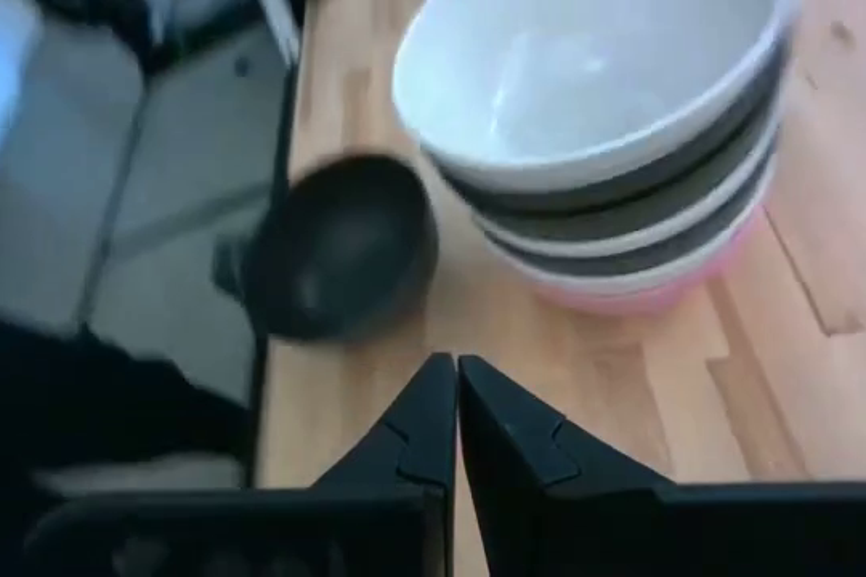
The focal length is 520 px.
- Operator check: the black bowl located at (329, 274) left or right of TCP?
= left
- How far does the arm still need to advance before the fingertips are even with the black bowl located at (329, 274)? Use cm.
= 28.5
- tcp to the white bowl located at (557, 90) along the approach axis, how far
Use cm.
= 19.9
- For alignment with the white bowl located at (557, 90), how should the TCP move sideways and vertically in the tool frame? Use cm. Count right and up as positive.
= [+6.3, +5.6]
